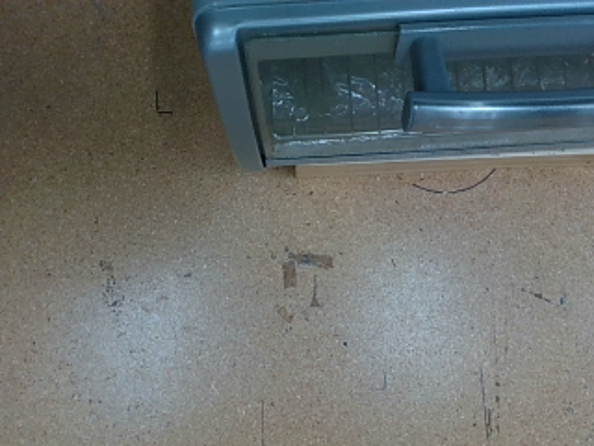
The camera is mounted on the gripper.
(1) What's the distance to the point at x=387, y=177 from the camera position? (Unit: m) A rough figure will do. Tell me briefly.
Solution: Roughly 0.51m.
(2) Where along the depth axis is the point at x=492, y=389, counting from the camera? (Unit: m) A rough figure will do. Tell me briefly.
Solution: 0.50m, roughly.
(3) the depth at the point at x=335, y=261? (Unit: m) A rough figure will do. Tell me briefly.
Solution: About 0.50m from the camera.
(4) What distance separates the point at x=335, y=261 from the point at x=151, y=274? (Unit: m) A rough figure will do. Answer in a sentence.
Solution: I get 0.16m.
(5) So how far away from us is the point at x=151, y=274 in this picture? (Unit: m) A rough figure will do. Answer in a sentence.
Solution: It's 0.50m away.
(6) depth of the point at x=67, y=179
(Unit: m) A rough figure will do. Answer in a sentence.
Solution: The point at x=67, y=179 sits about 0.50m away.
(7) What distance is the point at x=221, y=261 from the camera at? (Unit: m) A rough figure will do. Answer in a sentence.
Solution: I'd say 0.50m.
